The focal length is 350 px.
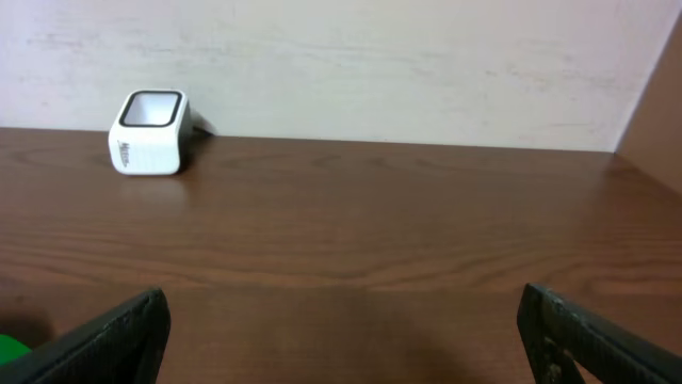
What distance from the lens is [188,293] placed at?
0.30 meters

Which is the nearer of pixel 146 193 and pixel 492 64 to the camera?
pixel 146 193

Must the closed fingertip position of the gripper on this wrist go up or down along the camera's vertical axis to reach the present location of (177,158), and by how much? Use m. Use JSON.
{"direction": "up", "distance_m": 0.078}

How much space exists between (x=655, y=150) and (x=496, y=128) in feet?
0.81

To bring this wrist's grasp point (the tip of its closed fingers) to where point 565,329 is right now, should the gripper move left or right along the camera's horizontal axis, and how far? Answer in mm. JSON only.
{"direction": "right", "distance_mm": 49}

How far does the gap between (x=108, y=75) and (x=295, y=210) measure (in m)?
0.39

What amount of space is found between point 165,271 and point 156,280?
0.039 ft

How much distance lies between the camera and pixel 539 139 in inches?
24.11

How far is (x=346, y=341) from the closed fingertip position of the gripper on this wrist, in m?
0.20

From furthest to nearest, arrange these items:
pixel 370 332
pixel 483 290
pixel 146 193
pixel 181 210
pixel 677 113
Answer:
1. pixel 677 113
2. pixel 146 193
3. pixel 181 210
4. pixel 483 290
5. pixel 370 332

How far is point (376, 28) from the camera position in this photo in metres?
0.51

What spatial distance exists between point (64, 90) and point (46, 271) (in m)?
0.38

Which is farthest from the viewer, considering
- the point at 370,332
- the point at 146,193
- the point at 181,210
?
the point at 146,193

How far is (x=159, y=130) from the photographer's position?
17.51 inches

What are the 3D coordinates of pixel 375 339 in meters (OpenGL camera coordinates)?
(0.030, -0.119, -0.276)

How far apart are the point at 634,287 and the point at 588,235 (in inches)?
3.28

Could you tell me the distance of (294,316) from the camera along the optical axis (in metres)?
0.29

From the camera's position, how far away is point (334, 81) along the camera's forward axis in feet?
1.81

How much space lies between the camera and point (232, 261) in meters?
0.34

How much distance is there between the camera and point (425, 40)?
52.2 cm

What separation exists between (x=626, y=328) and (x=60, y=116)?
0.81 meters

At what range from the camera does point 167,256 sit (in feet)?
1.12

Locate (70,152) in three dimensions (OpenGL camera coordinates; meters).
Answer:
(-0.406, 0.059, -0.521)

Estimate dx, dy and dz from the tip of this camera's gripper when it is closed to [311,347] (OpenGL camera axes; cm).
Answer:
(-2.0, -8.7, -17.3)

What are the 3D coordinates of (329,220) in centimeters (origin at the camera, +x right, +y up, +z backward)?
(-1.0, -3.5, -41.1)

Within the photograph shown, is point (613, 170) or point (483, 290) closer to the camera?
point (483, 290)

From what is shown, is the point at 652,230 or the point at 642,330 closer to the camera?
the point at 642,330
